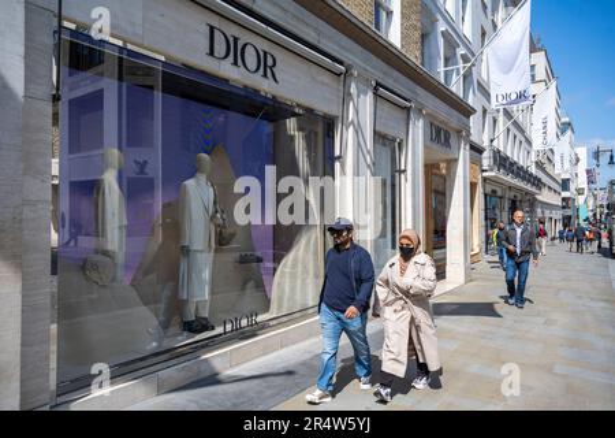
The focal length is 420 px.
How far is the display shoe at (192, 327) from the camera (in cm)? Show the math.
Opposite edges: (182, 326), (202, 326)
True size parallel to the image plane: about 25.4 cm
Apparent size = 202 - 182 = 20 px
Distance from the camera = focal length * true size / apparent size = 420 * 25.4 / 20 = 533.4 cm
